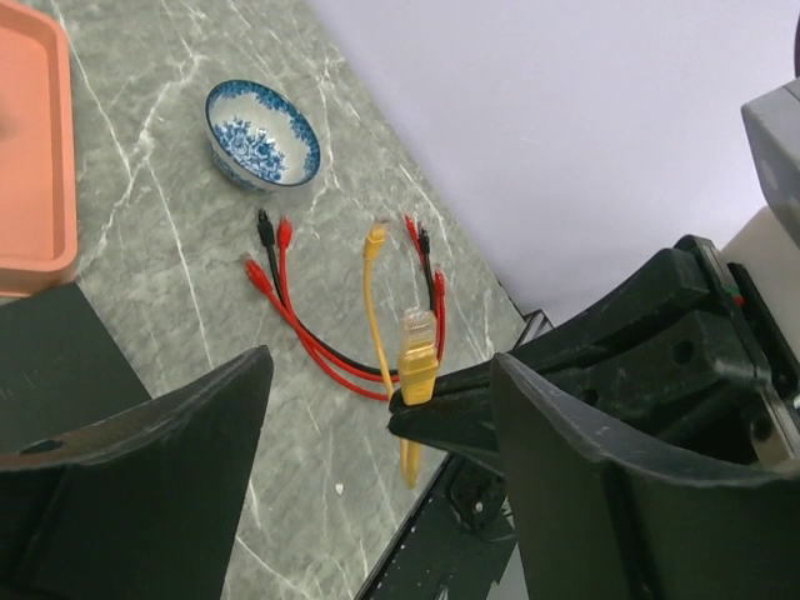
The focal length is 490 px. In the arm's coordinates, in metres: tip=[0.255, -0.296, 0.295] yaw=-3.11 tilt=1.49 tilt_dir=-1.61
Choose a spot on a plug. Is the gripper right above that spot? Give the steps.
Plug: pixel (416, 350)
Where the gripper would land: (125, 501)
Gap right in the image ≈ 0.019 m
Gap up in the image ≈ 0.012 m
Image right, in the arm's axes = (cos(yaw), sin(yaw)) = (cos(-3.11), sin(-3.11)) = (-1.000, -0.032)
Image up, in the arm's axes = (-sin(yaw), cos(yaw)) = (0.032, -1.000)
Move = gap right * image right + gap up * image up = 0.019 * (-1.000, -0.032) + 0.012 * (0.032, -1.000) = (-0.019, -0.013) m
New position = tip + move = (0.255, -0.296) + (-0.019, -0.013) = (0.236, -0.309) m
Distance to move = sqrt((-0.019)^2 + (-0.013)^2) = 0.023 m
Lined up (within 0.02 m)? 0.023 >= 0.02, so no
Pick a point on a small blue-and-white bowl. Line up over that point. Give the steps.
Small blue-and-white bowl: pixel (263, 131)
Where the gripper would land: (125, 501)
Gap right in the image ≈ 0.018 m
Gap up in the image ≈ 0.367 m
Image right, in the arm's axes = (cos(yaw), sin(yaw)) = (cos(-3.11), sin(-3.11)) = (-1.000, -0.032)
Image up, in the arm's axes = (-sin(yaw), cos(yaw)) = (0.032, -1.000)
Move = gap right * image right + gap up * image up = 0.018 * (-1.000, -0.032) + 0.367 * (0.032, -1.000) = (-0.006, -0.368) m
New position = tip + move = (0.255, -0.296) + (-0.006, -0.368) = (0.249, -0.664) m
Distance to move = sqrt((-0.006)^2 + (-0.368)^2) = 0.368 m
Lined up before moving (within 0.02 m)? 0.368 >= 0.02, so no
